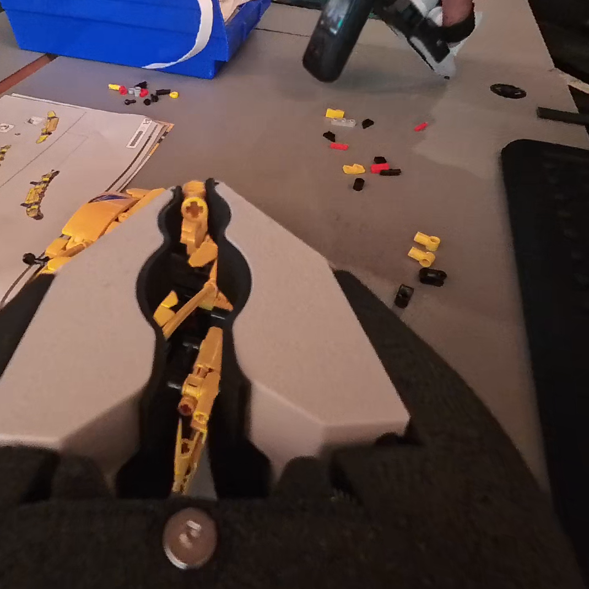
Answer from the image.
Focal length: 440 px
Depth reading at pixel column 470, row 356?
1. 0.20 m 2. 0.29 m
2
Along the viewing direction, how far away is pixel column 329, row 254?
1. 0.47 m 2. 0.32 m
2
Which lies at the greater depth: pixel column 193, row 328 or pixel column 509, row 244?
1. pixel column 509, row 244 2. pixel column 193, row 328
1
